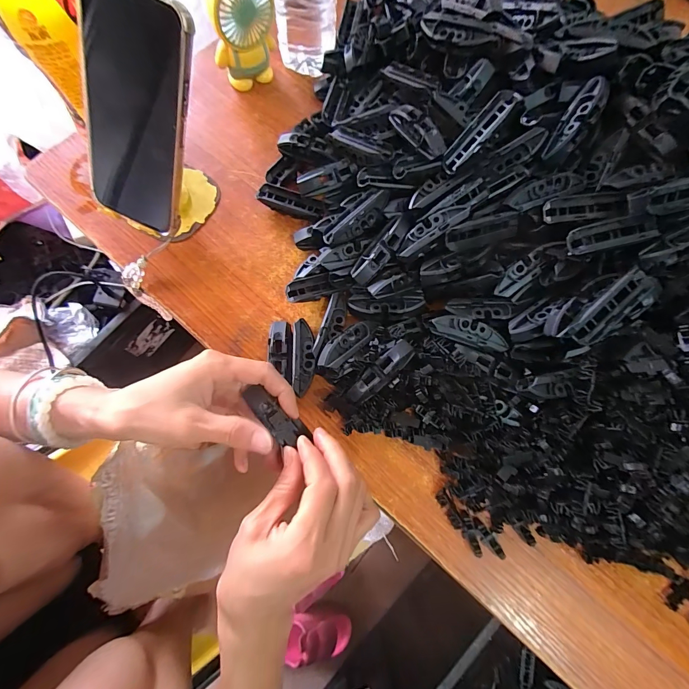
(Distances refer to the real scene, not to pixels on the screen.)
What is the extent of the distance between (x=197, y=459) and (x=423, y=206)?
0.43m

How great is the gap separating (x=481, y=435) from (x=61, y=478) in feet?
1.17

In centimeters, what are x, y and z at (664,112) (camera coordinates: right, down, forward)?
(25.7, -18.7, 27.5)

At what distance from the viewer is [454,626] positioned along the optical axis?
637 millimetres

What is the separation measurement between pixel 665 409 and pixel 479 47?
35.2 centimetres

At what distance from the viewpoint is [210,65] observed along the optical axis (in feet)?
1.36

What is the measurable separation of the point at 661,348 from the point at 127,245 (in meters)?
0.48

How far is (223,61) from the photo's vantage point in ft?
1.27

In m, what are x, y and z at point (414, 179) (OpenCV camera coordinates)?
(0.065, -0.154, 0.319)

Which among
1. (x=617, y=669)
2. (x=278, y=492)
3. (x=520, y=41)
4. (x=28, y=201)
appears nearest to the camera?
(x=278, y=492)

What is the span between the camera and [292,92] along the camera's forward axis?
0.42 metres

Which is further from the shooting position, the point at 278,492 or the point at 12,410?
the point at 12,410

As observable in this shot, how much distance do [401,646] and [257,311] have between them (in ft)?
2.54

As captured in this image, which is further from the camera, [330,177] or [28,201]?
[28,201]

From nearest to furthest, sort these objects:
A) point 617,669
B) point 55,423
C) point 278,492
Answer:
1. point 278,492
2. point 55,423
3. point 617,669

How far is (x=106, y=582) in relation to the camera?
1.016 ft

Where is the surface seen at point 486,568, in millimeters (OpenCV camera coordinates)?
(121, 192, 293)

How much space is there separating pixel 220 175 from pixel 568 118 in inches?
13.53

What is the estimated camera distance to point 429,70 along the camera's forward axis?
347mm

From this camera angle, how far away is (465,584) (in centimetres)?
28.7

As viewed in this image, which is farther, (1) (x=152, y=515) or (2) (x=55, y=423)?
(1) (x=152, y=515)

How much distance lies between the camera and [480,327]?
0.30m

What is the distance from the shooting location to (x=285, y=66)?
428mm
